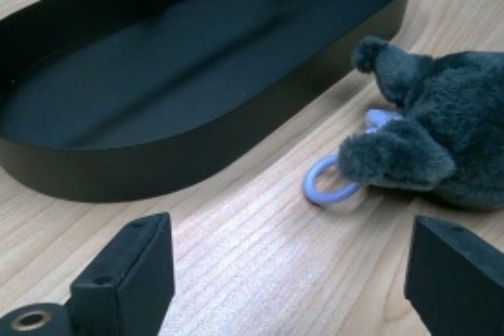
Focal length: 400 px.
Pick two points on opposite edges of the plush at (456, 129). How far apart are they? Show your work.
Physical size: about 5.9 cm
Endpoints: (445, 199), (470, 52)
Size in pixels = sqrt((470 - 445)^2 + (199 - 52)^2) = 149 px
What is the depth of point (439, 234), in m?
0.086
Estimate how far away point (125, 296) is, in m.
0.069
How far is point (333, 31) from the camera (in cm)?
25.6
